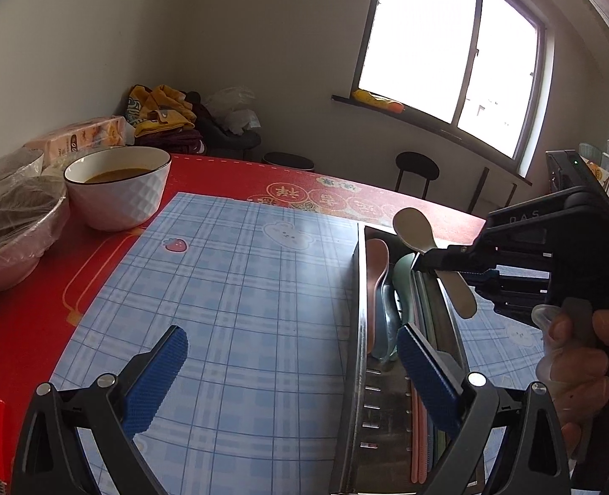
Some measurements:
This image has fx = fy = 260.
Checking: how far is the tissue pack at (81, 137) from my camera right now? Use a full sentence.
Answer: As far as I can tell, the tissue pack at (81, 137) is 14 inches from the camera.
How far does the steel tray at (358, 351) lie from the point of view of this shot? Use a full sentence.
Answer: The steel tray at (358, 351) appears at a camera distance of 6 inches.
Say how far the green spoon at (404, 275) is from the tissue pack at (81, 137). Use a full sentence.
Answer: The Euclidean distance from the green spoon at (404, 275) to the tissue pack at (81, 137) measures 25 inches.
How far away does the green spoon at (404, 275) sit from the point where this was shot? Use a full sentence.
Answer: From the lens, the green spoon at (404, 275) is about 10 inches away.
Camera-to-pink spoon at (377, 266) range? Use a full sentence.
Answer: The pink spoon at (377, 266) sits 11 inches from the camera.
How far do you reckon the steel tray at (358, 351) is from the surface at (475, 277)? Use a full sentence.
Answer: In the real scene, the steel tray at (358, 351) and the surface at (475, 277) are separated by 4 inches, point to point.
